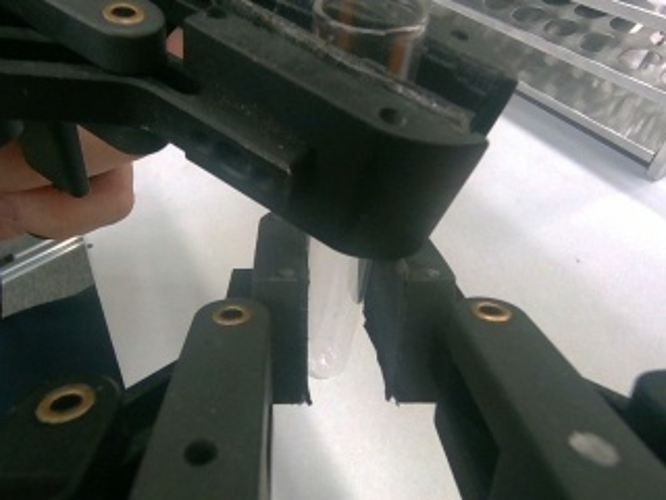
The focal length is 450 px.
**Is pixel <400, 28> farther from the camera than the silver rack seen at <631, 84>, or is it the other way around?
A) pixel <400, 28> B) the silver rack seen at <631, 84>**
B)

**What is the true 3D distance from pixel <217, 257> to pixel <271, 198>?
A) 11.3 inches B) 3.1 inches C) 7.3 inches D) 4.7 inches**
C)

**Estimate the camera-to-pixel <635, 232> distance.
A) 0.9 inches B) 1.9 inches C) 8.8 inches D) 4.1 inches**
C)

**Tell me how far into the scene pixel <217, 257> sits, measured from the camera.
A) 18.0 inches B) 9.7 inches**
B)

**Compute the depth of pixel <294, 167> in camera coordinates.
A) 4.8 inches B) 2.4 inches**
B)

